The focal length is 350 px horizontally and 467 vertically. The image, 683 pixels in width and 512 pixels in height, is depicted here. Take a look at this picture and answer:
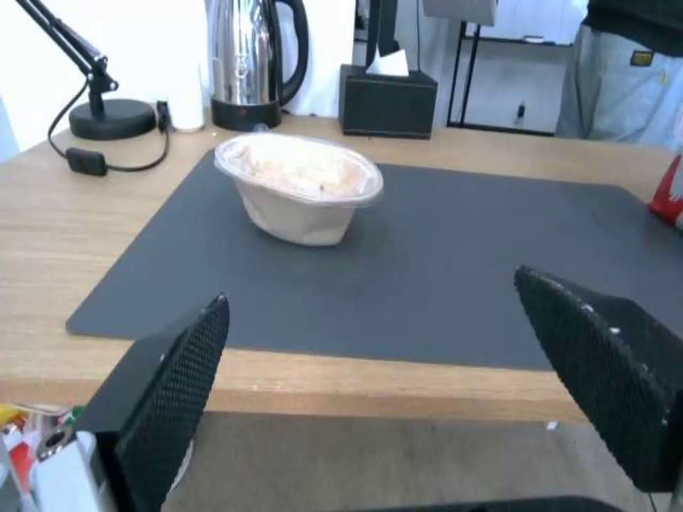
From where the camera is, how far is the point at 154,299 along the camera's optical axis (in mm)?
325

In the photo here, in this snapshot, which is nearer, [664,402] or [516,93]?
[664,402]

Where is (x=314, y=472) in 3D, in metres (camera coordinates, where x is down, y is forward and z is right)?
(0.457, 1.011, -0.080)

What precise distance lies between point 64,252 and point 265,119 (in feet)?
1.458

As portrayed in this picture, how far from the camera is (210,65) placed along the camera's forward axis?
27.22 inches

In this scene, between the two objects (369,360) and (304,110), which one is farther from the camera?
(304,110)

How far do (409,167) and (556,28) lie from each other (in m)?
2.620

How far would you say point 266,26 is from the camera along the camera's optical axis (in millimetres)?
677

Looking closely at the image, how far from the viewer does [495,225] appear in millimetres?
496

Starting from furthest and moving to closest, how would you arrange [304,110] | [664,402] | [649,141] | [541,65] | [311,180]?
[541,65] → [649,141] → [304,110] → [311,180] → [664,402]

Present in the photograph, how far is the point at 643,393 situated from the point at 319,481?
1.032 m

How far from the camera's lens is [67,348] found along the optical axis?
0.905ft

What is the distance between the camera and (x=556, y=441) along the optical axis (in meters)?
1.238

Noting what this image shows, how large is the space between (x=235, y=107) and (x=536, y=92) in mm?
2887

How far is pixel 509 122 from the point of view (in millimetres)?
2930

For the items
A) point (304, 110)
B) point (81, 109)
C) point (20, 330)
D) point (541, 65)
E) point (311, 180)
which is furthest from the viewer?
point (541, 65)

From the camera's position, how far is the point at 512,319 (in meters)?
0.349

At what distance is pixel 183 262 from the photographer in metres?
0.372

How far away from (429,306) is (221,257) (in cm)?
22.7

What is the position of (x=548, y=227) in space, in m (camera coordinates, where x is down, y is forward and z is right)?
(-0.039, 0.506, 0.301)

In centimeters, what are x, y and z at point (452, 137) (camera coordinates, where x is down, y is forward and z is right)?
(-21.8, 80.4, 25.5)

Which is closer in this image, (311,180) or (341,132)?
(311,180)

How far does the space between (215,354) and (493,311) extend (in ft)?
1.030
